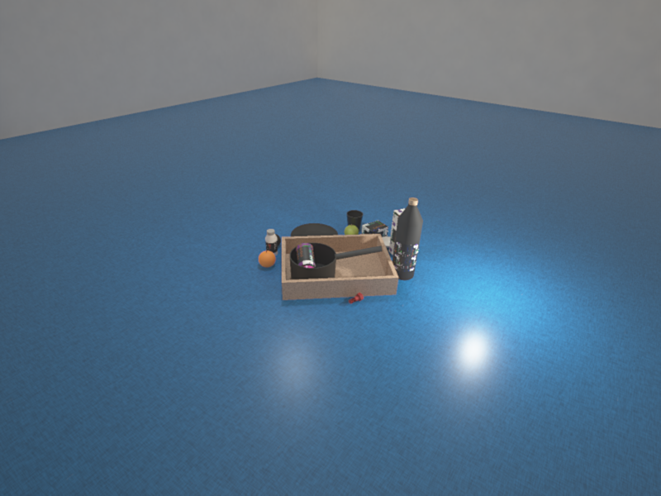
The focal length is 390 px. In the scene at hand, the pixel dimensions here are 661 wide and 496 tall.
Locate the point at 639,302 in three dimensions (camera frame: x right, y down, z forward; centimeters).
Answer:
(109.0, 19.4, 138.4)

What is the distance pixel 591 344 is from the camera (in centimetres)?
120.8

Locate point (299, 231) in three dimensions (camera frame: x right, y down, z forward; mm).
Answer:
(-137, -71, 1730)

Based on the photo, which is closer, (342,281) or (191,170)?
(342,281)

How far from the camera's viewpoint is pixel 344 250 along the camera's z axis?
161.1cm

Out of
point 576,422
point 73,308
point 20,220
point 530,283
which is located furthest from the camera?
point 20,220

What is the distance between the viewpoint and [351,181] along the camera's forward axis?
2255mm

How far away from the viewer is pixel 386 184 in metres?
2.226

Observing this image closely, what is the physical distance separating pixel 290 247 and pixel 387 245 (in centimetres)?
41.1

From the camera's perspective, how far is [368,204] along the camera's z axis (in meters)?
2.003

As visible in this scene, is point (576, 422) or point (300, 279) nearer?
point (576, 422)

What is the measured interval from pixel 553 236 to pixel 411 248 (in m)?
0.812

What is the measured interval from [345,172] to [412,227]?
3.664 feet

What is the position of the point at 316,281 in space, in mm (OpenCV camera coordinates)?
(-46, 113, 1323)

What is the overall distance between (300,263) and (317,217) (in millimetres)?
518

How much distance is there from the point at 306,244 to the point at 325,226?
0.342 m

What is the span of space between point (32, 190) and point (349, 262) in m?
1.745

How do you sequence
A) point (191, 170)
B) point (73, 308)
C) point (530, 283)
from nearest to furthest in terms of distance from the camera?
point (73, 308) → point (530, 283) → point (191, 170)

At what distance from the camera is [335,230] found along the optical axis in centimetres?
173.4

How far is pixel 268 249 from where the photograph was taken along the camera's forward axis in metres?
1.564

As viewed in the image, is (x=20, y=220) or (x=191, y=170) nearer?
(x=20, y=220)

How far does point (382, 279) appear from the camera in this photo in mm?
1348

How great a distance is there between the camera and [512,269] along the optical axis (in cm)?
153.9
